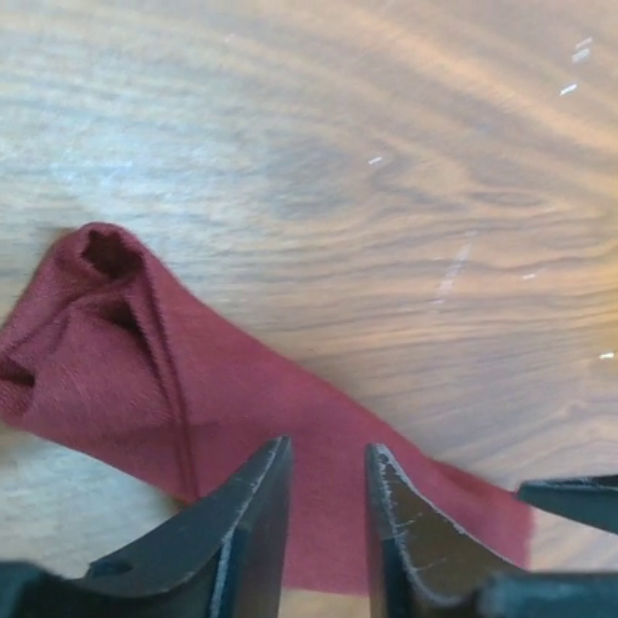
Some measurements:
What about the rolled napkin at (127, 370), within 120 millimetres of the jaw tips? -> Yes
